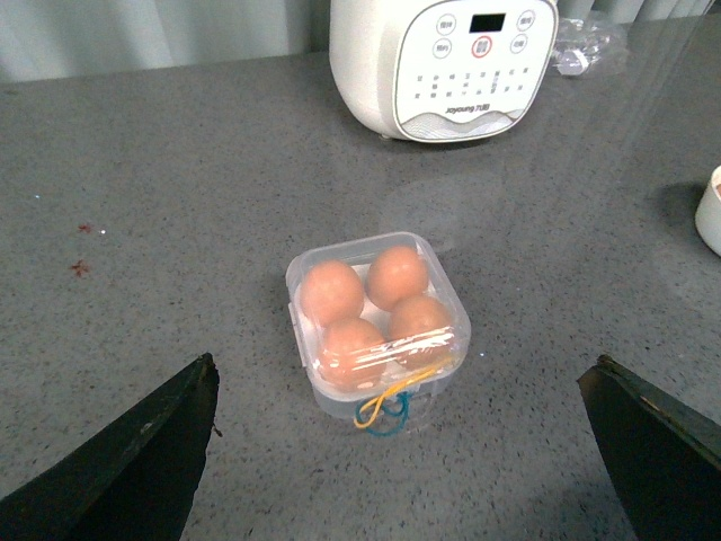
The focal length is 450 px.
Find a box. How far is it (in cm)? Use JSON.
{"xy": [407, 344], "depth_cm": 25.0}
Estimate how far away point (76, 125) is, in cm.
48.5
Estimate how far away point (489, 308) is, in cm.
34.6
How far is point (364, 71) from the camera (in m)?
0.420
